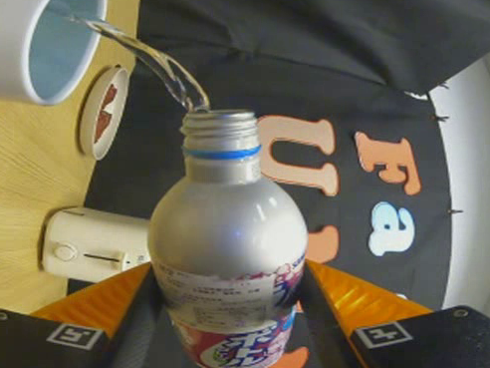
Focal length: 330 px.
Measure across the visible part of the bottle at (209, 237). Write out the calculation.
Actual size ~ 5.8 cm
Edges: (148, 229), (304, 251)
Size in the image = sqrt((304 - 148)**2 + (251 - 229)**2) = 158 px
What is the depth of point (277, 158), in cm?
88.0
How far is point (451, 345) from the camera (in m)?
0.056
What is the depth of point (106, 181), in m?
0.728
